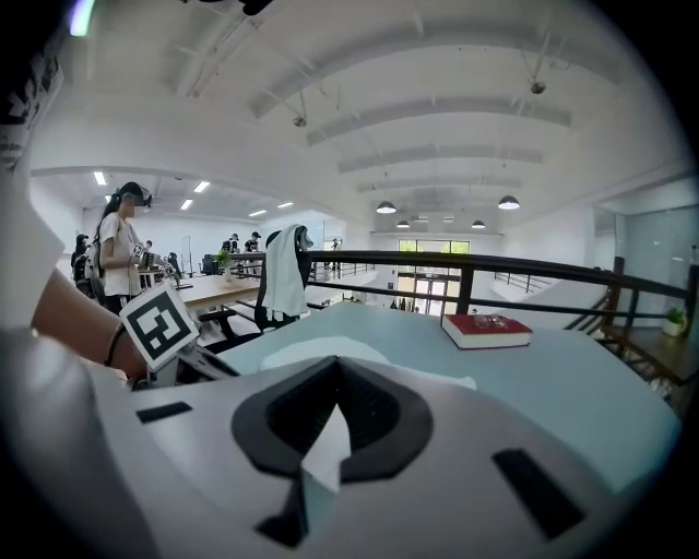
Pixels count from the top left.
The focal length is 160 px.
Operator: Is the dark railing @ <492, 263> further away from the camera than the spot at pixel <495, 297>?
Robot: no
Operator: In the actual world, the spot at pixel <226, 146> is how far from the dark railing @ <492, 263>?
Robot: 3.6 m
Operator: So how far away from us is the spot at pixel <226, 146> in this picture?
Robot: 1.9 m
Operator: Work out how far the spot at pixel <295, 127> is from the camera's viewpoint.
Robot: 2.5 m
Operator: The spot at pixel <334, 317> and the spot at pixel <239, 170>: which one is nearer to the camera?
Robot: the spot at pixel <334, 317>
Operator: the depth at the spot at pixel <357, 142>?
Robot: 3.2 m
